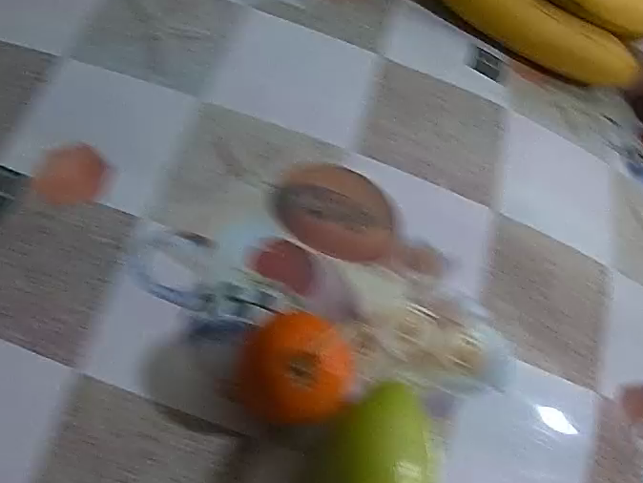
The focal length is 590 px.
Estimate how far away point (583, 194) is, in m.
0.248
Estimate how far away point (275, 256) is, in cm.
21.9
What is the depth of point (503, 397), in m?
0.211
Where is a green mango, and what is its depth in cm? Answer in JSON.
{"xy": [373, 468], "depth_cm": 16.3}
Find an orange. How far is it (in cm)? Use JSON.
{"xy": [294, 367], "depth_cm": 17.4}
